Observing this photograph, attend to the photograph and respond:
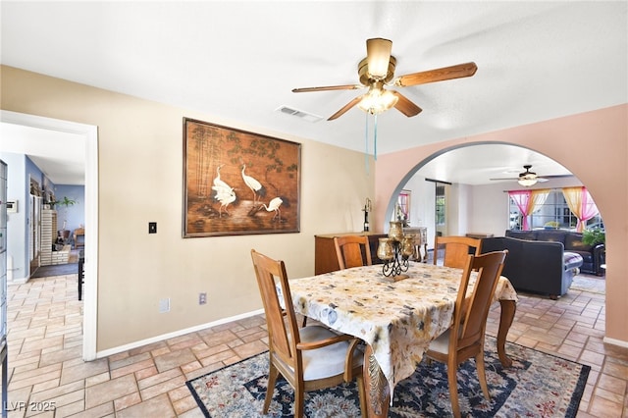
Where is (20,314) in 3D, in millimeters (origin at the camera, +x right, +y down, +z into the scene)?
(-3561, 1278, 3318)

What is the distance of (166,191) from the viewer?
270cm

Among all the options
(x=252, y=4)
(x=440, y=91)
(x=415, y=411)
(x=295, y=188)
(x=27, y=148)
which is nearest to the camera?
(x=252, y=4)

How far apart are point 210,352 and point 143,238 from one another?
4.00 feet

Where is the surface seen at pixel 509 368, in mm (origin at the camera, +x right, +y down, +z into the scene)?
(1558, 1269, 2180)

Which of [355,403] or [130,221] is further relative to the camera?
[130,221]

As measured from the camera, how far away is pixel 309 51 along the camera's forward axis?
6.02 feet

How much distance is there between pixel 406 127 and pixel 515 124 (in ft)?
3.99

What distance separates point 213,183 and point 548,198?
30.8 feet

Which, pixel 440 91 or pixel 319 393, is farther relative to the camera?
pixel 440 91

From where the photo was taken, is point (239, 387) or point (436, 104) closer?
point (239, 387)

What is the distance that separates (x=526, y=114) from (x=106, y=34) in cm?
370

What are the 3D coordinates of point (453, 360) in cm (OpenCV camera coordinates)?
(83, 90, 162)

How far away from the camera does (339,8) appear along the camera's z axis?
1.46m

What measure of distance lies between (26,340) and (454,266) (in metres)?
4.22

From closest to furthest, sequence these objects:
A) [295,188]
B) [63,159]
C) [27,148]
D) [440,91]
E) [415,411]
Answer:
[415,411], [440,91], [295,188], [27,148], [63,159]

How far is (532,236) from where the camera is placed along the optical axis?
6.90m

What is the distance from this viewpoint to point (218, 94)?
8.25 ft

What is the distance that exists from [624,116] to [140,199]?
458cm

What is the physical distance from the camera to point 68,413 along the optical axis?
5.52ft

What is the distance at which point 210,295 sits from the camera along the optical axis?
9.80ft

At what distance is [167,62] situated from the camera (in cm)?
199

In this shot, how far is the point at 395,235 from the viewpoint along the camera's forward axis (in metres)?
2.06
